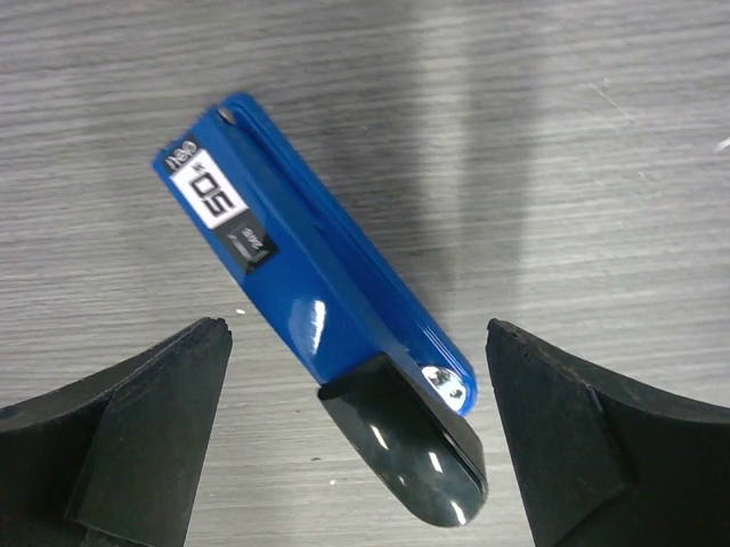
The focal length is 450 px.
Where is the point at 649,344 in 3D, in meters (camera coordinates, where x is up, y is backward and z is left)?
(-0.028, -0.179, -0.115)

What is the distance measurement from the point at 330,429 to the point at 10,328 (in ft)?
0.468

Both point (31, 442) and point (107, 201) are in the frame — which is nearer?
point (31, 442)

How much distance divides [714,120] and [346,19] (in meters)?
0.122

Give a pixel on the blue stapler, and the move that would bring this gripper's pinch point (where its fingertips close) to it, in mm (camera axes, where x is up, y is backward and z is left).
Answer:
(308, 268), offset (20, 26, 12)

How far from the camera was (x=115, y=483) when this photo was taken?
0.083 meters

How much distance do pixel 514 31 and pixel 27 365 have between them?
0.762ft

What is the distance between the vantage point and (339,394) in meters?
0.128

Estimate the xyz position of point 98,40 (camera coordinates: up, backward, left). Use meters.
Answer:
(0.074, -0.139, 0.084)

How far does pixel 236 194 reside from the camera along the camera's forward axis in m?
0.120

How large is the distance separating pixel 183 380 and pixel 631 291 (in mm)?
160

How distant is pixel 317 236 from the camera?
0.129 metres

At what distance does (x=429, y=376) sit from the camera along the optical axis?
176 millimetres

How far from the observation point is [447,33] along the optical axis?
135mm

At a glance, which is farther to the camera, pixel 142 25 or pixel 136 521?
pixel 142 25

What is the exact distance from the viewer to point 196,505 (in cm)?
22.9

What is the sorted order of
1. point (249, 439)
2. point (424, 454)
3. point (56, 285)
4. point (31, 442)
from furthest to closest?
point (249, 439)
point (56, 285)
point (424, 454)
point (31, 442)

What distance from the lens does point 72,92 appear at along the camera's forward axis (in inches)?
5.75
